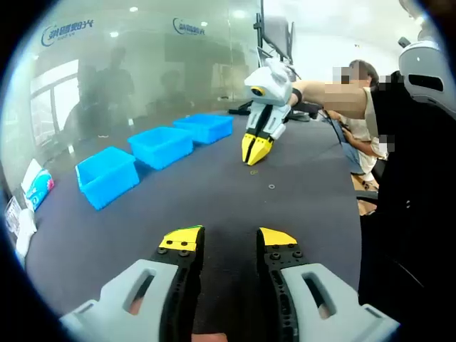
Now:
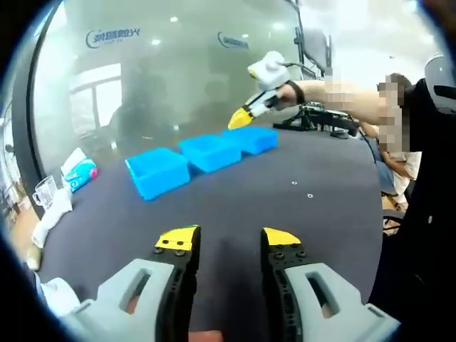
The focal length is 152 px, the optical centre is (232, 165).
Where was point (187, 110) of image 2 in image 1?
[140, 103]
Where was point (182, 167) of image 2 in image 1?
[129, 166]
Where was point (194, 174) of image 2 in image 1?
[144, 174]
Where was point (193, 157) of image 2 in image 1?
[142, 154]
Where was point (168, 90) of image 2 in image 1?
[121, 84]
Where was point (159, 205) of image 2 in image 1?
[111, 212]
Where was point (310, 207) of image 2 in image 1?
[273, 200]
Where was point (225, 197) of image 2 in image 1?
[177, 195]
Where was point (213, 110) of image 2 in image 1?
[167, 101]
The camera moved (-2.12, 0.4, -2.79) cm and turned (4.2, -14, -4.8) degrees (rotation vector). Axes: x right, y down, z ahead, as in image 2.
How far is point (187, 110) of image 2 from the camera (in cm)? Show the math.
Same point in image 1: (140, 103)
Lens distortion: too large to triangulate
Estimated depth ~ 61.0 cm
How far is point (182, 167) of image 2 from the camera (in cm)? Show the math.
Same point in image 1: (129, 166)
Lens distortion: too large to triangulate
Estimated depth ~ 28.7 cm
